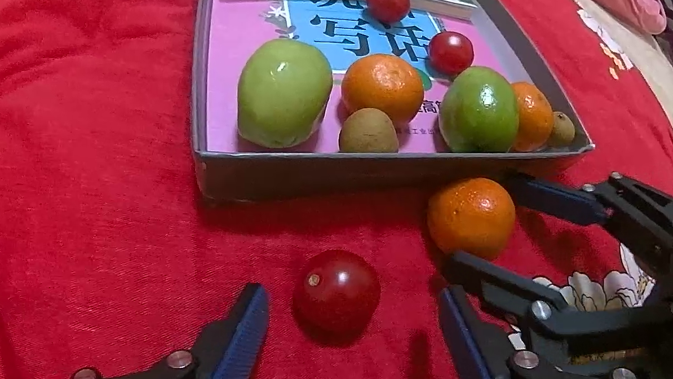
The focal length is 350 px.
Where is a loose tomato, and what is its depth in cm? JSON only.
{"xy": [336, 290], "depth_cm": 11.8}
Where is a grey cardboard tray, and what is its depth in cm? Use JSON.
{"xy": [364, 175], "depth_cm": 13.9}
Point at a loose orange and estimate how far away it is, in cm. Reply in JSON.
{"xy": [471, 216], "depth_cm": 14.2}
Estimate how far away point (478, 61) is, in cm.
23.5
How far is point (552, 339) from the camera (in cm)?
10.0
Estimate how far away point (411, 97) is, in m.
0.151
